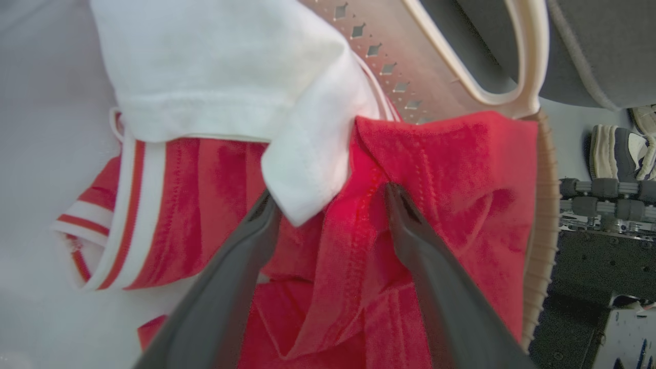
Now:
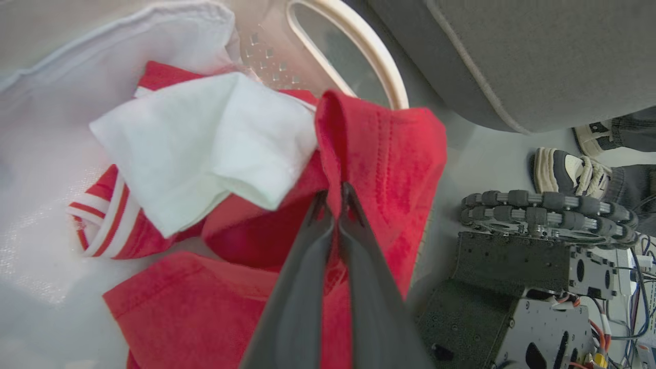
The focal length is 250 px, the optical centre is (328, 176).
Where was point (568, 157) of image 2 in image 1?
[631, 135]
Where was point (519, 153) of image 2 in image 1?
[575, 132]
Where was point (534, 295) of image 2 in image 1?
[619, 302]
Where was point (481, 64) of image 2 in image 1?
[574, 18]
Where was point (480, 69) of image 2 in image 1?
[571, 25]
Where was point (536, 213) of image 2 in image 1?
[630, 207]
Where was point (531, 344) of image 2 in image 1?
[617, 360]
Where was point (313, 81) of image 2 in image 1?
[383, 35]
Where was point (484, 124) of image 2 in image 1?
[554, 97]
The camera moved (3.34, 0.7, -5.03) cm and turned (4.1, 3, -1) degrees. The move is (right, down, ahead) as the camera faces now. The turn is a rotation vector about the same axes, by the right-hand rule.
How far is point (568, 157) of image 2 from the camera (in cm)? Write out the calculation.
Same point in image 1: (631, 135)
Lens distortion: too large to triangulate
Estimated depth ≈ 54.5 cm
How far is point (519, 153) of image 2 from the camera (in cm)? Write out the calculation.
Same point in image 1: (575, 132)
Lens distortion: too large to triangulate
Estimated depth ≈ 55.5 cm
